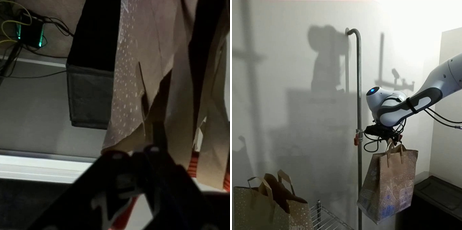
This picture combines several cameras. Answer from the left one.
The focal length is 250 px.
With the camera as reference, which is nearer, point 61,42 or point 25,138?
point 25,138

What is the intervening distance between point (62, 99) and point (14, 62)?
1.449 ft

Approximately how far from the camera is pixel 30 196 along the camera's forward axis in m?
1.614

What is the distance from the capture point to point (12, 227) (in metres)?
1.539

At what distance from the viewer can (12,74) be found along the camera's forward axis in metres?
1.922

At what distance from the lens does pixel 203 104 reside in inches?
6.18

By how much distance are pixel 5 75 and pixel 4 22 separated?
0.349 meters

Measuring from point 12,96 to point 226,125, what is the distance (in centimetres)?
181.9

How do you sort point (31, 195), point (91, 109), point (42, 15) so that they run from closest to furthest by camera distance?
point (91, 109) < point (31, 195) < point (42, 15)

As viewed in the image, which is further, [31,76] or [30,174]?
[31,76]

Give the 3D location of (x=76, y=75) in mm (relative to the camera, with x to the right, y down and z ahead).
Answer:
(-177, -183, 1193)

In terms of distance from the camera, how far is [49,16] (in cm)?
184.2

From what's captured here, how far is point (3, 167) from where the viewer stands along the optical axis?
1.623m

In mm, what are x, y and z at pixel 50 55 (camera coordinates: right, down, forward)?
(-513, -477, 2109)

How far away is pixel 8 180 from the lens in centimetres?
164.9

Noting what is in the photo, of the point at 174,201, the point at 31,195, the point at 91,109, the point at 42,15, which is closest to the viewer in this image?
the point at 174,201

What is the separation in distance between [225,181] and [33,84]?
185.0 cm

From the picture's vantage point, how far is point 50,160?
1595 mm

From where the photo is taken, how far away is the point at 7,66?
6.021 ft

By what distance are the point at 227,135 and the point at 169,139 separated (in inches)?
1.48

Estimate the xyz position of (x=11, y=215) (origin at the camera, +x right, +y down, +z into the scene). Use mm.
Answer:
(-601, 592, 1567)

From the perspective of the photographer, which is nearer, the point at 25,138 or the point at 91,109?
the point at 91,109

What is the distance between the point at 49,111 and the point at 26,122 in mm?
160
